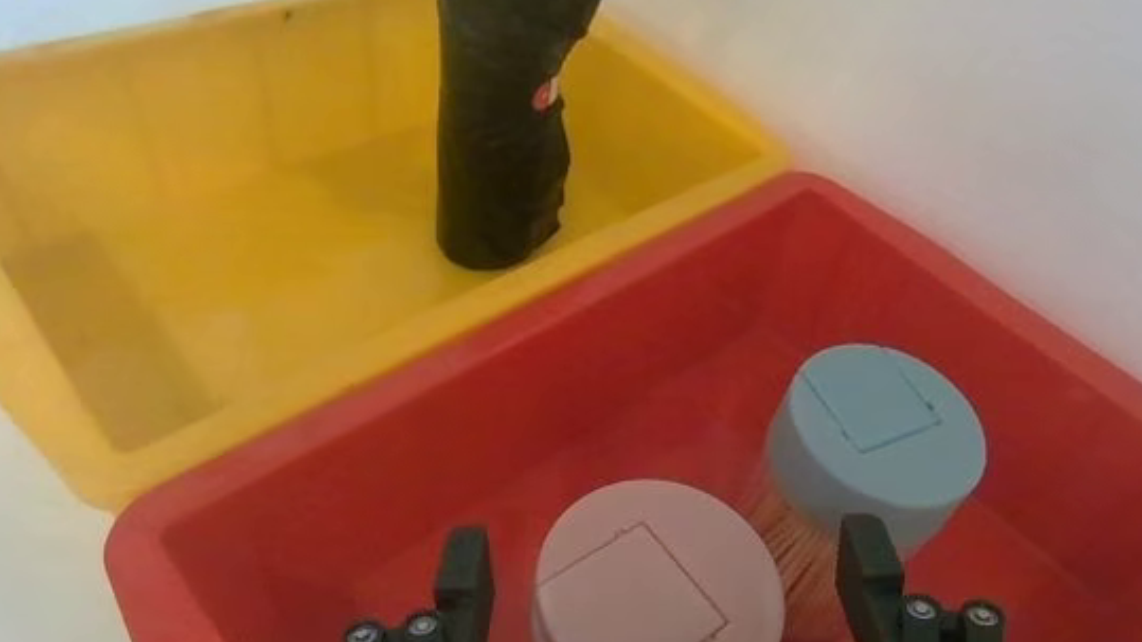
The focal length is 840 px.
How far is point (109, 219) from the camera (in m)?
0.313
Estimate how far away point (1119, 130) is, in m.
0.256
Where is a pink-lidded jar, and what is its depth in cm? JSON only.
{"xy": [638, 615], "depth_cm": 15.6}
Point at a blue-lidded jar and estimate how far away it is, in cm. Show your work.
Pixel: (878, 441)
Edges: (772, 420), (912, 552)
Size in the image = sqrt((912 - 772)**2 + (552 - 420)**2) = 192 px
Physical size ~ 4.6 cm
Distance from the camera = focal length * physical size / size in the image = 840 * 4.6 / 192 = 20.1 cm
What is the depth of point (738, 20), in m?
0.337
